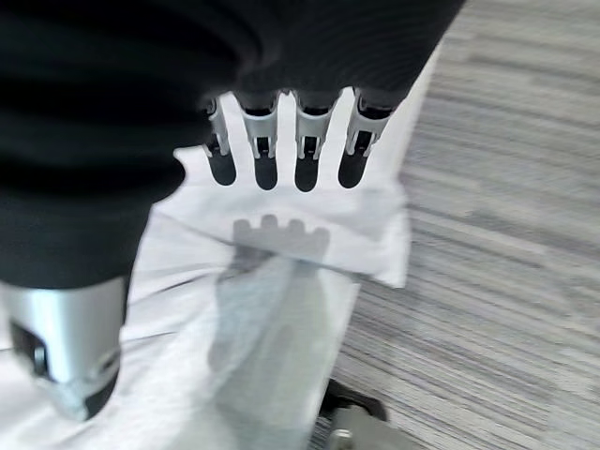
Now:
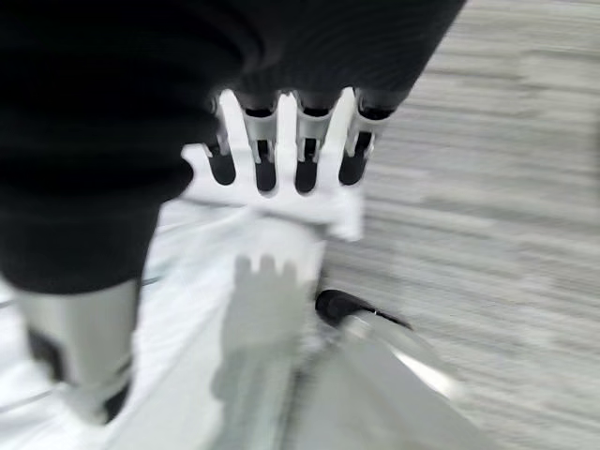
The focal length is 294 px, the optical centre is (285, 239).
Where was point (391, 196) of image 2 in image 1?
[433, 207]
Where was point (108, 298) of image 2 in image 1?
on the gripper
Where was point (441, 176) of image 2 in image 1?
[493, 189]
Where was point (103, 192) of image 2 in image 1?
on the gripper
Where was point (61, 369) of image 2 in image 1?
on the gripper
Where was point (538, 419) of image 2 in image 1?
out of view
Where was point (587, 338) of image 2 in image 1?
out of view
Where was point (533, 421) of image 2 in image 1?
out of view
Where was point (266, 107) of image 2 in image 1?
on the gripper
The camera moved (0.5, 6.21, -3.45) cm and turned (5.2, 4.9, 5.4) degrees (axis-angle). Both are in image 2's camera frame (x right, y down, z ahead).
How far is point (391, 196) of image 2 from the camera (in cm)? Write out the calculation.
Match in image 1: (433, 207)
Lens distortion: small
Corrected for the turn = (433, 207) rotated by (-5.2, -4.9, -5.4) degrees = (400, 222)
Shift in y = 222 - 196 = 26 px
Pixels from centre = 222 - 239 = -17 px
Depth = (focal length * move down - pixels from centre * move ahead) / shift = (294 * 6.21 - (-17) * (-3.45)) / 26 = (1825.74 - 58.65) / 26 = 1767.09 / 26 = 68.0 cm
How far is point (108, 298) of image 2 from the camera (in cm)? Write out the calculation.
Match in image 1: it moves with the camera, so can't triangulate
Depth by eye: about 6.2 cm
